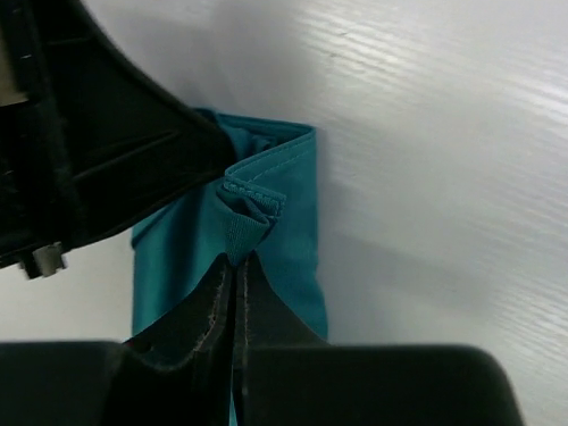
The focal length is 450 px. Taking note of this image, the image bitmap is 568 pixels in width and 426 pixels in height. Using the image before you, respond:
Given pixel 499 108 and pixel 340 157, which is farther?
pixel 340 157

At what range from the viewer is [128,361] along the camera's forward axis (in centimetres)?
3.5

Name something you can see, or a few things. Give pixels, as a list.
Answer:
- napkin (281, 213)

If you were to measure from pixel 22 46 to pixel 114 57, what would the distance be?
0.033m

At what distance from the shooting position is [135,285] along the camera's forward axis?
0.225 m

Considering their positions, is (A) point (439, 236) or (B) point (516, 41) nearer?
(B) point (516, 41)

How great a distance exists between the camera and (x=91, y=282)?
0.245 metres

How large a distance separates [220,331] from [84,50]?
9.5 centimetres

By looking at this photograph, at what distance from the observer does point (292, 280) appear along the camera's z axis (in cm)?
18.4

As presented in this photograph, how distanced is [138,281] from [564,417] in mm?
192

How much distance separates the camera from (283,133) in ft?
0.615

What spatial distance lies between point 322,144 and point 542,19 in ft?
0.285

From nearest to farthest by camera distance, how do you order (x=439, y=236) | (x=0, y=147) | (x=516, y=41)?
1. (x=0, y=147)
2. (x=516, y=41)
3. (x=439, y=236)

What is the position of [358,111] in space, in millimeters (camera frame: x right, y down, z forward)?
(29, -40, 180)

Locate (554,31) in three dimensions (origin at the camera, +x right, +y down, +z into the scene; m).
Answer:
(0.091, -0.061, 0.155)

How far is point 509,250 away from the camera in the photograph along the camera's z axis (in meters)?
0.173

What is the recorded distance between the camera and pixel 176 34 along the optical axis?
0.199 meters

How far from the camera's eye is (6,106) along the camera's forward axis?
107 millimetres
